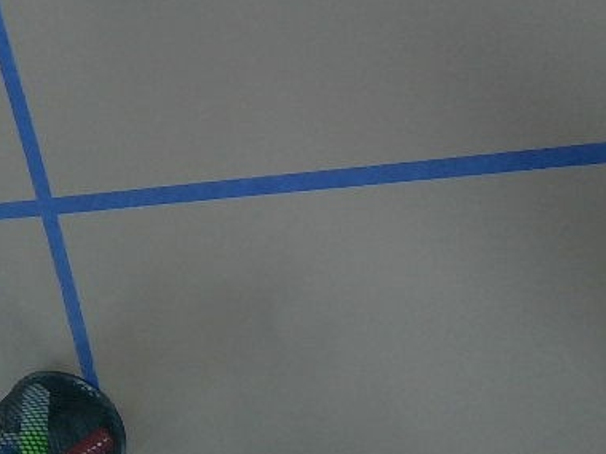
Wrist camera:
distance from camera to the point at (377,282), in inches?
15
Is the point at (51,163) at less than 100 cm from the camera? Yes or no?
yes
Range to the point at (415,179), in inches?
15
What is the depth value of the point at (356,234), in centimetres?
38
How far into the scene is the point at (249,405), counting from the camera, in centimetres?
43
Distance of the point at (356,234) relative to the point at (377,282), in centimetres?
3
